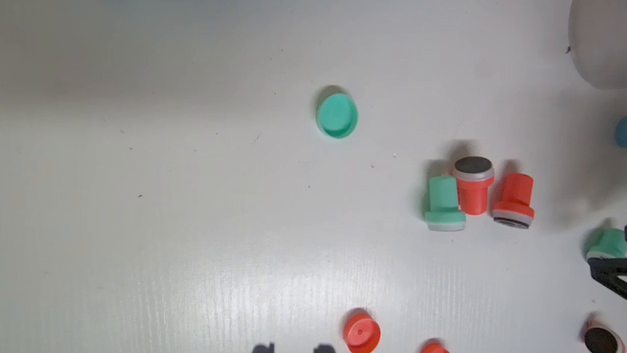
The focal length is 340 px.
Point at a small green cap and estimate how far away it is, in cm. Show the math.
Pixel: (337, 115)
Opposite edges: (325, 98), (350, 134)
Size in the image = sqrt((350 - 325)**2 + (134 - 98)**2) = 44 px
Actual size ~ 2.7 cm
Distance = focal length * actual size / size in the image = 340 * 2.7 / 44 = 20.9 cm
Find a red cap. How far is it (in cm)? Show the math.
Pixel: (361, 331)
Opposite edges: (350, 317), (372, 350)
Size in the image = sqrt((372 - 350)**2 + (350 - 317)**2) = 40 px
Actual size ~ 3.0 cm
Distance = focal length * actual size / size in the image = 340 * 3.0 / 40 = 25.5 cm
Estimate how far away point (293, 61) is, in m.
0.208
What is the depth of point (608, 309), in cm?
31.8
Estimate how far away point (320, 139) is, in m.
0.220
